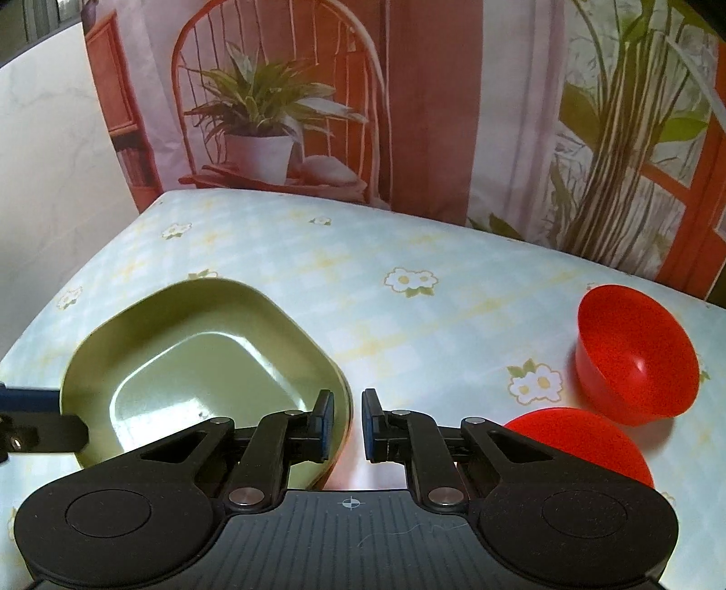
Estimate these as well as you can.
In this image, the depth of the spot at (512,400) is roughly 207 millimeters.
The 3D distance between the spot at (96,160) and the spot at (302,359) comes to 999 millimeters.
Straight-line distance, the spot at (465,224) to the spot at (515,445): 411 millimeters.
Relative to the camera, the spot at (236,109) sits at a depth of 443 millimeters.
